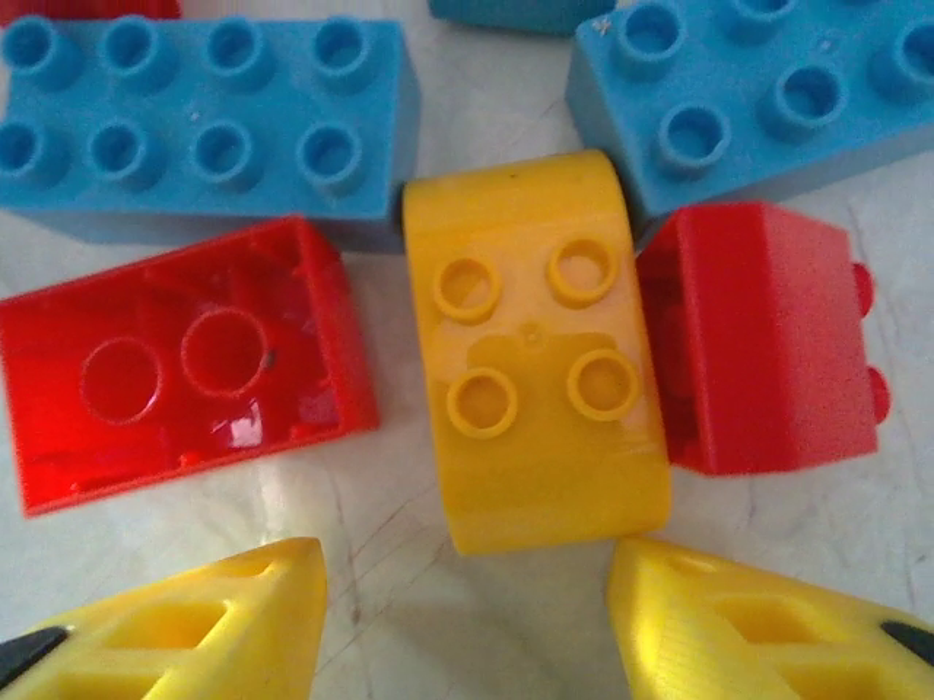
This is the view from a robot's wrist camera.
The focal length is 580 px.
From the image, the width of the small yellow lego near (543, 397) is estimated at 29 millimetres.
Looking through the camera, the blue brick near (235, 115) is about 85 millimetres away.
The estimated length of the small yellow lego near (543, 397) is 53 millimetres.
